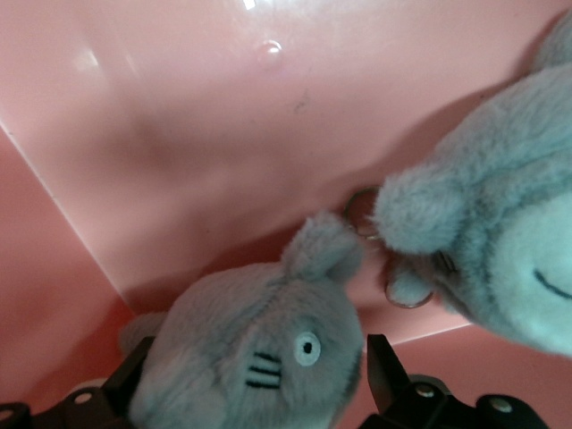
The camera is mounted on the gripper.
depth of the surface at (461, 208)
Approximately 3.5 in.
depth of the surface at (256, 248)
Approximately 6.1 in.
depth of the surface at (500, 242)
Approximately 3.4 in.
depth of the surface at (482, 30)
Approximately 4.6 in.
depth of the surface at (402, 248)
Approximately 3.8 in.
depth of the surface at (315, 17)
Approximately 4.6 in.
